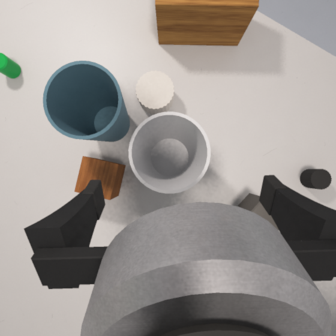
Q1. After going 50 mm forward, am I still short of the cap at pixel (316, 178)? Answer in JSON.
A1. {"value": true}

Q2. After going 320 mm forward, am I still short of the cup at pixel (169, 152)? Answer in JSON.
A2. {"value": false}

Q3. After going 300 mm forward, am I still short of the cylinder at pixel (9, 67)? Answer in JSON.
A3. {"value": false}

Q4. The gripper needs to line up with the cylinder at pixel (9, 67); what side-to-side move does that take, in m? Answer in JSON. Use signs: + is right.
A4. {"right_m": -0.198}

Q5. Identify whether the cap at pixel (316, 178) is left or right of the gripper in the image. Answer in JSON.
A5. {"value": "right"}

